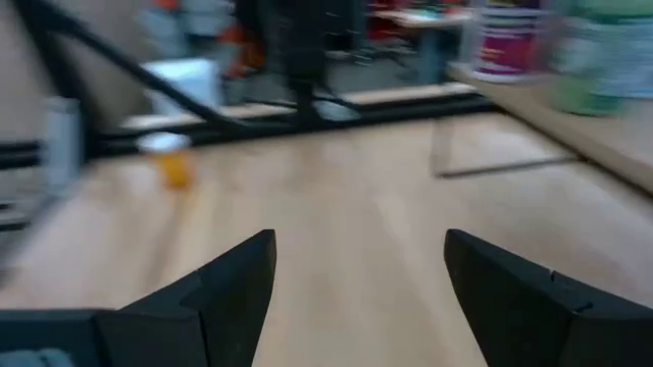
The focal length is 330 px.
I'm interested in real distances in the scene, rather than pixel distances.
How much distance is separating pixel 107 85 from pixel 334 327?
122.65 inches

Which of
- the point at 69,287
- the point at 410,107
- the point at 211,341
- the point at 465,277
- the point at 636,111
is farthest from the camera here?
the point at 410,107

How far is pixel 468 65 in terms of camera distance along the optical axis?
31.5 cm

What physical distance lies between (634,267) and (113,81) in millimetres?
3344

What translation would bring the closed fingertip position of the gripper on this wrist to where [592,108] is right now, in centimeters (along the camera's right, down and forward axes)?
(17.1, -7.1, 11.4)

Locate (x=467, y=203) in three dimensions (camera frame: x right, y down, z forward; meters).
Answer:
(0.166, 0.022, 0.390)

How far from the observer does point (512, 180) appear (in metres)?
0.423

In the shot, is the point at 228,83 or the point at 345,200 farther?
the point at 228,83

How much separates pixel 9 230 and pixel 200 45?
2558 millimetres

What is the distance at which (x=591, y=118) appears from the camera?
22.5cm

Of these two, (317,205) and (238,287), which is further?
(317,205)

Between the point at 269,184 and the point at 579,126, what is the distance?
344 mm

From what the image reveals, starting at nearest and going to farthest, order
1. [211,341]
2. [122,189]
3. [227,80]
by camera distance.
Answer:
[211,341]
[122,189]
[227,80]

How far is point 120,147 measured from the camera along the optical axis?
546 mm

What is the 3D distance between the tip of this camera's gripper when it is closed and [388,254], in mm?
230

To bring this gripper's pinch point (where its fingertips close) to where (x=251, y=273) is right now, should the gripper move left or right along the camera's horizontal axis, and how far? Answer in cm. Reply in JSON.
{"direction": "left", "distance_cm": 2.9}

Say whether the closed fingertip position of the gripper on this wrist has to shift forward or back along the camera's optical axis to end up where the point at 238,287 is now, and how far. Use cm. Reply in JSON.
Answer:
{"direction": "back", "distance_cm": 3.7}

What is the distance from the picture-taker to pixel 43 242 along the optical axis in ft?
1.226

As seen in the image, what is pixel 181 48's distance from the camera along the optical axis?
2.316 metres

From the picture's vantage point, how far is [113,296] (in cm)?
30.4

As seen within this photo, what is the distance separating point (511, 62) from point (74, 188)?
1.865 feet

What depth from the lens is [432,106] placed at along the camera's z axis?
2.007ft

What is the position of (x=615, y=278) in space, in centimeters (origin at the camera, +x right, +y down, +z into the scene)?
(25.4, 8.3, 28.7)

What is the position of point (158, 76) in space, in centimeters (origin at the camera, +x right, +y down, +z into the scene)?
(-26.0, -16.6, 50.1)

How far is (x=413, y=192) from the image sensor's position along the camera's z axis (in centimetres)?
41.7

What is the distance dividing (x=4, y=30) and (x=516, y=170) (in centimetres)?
263.4
